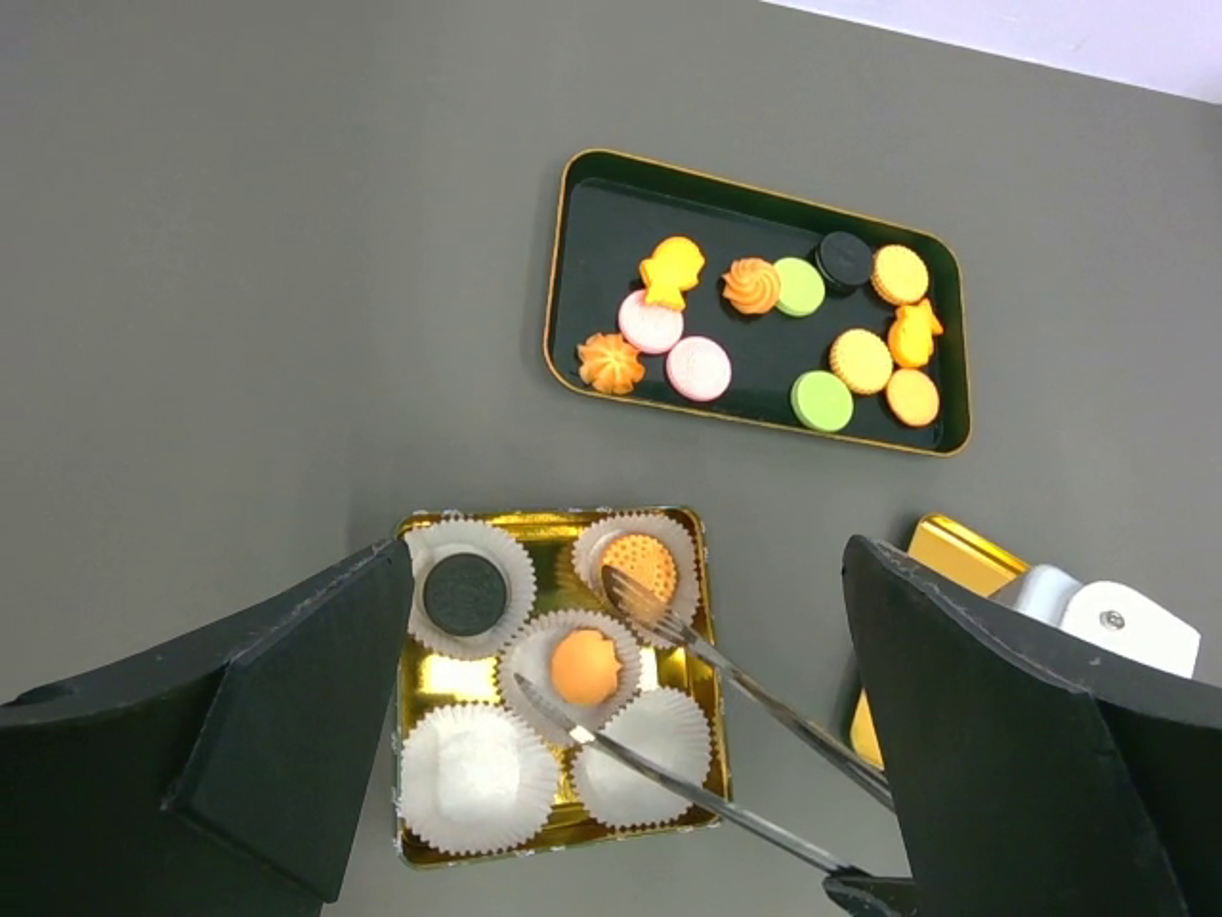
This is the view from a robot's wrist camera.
### If the image were rotated by four quarter turns, would the gold lid sit on the right or left?
right

### If the round orange cookie at pixel <587, 665> got shoved away from the gold lid, would it move to the right from the camera's view?
no

